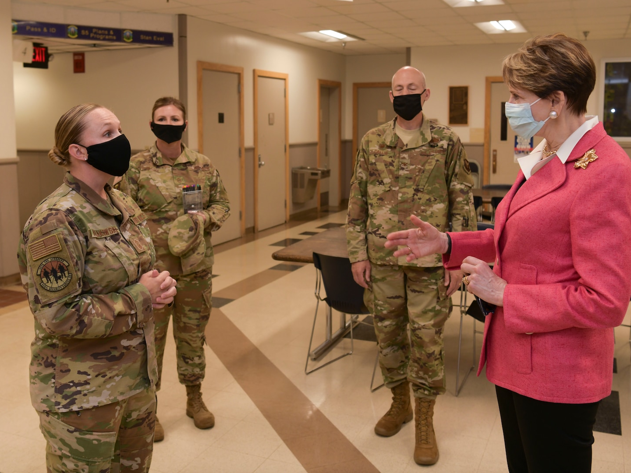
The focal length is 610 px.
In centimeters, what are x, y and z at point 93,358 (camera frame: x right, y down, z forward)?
(-65, 36, 180)

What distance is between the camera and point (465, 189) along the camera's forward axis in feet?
9.37

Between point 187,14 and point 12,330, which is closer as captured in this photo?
point 12,330

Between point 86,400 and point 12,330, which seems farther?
point 12,330

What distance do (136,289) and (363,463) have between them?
154cm

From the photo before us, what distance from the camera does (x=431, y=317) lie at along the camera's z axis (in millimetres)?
2829

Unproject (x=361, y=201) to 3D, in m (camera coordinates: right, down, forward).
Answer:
(0.23, -0.17, 3.00)

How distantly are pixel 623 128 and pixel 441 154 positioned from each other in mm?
7787

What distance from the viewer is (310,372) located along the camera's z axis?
3.89m

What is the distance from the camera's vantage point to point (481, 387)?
3647 mm

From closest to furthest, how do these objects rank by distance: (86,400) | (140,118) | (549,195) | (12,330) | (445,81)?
(549,195)
(86,400)
(12,330)
(140,118)
(445,81)

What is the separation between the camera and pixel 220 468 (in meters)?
2.82

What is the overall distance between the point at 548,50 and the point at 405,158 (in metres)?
1.42

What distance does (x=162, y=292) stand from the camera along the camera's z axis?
6.19 feet

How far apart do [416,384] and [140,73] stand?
6017 mm

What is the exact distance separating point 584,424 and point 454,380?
2.28 m

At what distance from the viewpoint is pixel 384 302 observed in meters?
2.92

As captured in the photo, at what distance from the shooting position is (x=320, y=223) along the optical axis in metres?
9.95

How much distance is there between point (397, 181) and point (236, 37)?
19.9ft

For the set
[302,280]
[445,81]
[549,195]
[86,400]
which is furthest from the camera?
[445,81]

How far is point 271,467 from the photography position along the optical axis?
9.21 ft

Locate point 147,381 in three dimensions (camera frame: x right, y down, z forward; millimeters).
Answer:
(-528, 456, 1924)

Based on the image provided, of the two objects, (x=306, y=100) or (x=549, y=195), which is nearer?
(x=549, y=195)
